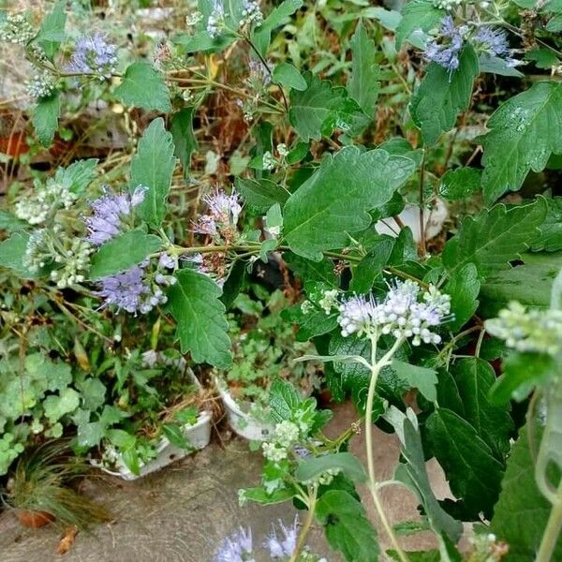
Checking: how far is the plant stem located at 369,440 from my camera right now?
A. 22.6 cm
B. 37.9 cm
B.
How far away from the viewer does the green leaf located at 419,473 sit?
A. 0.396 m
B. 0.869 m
A.
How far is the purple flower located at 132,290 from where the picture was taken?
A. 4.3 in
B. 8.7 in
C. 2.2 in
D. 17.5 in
D.
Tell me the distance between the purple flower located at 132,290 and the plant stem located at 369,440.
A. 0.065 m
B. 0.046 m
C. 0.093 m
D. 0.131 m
D.
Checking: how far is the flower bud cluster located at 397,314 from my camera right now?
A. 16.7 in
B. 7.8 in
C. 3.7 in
A.
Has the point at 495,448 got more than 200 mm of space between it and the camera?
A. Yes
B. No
A.
